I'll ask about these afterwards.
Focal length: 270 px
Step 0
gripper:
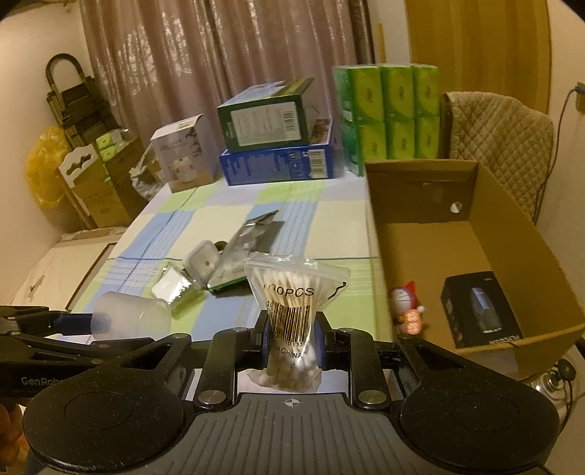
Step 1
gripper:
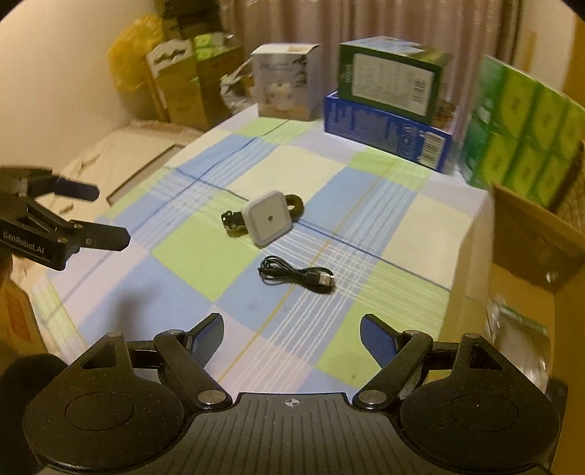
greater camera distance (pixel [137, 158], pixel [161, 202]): pixel [137, 158]
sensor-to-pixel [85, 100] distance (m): 1.09
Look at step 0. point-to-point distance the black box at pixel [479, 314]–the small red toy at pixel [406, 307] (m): 0.10
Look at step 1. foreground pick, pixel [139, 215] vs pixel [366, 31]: pixel [139, 215]
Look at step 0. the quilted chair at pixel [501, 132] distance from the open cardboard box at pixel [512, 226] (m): 0.51
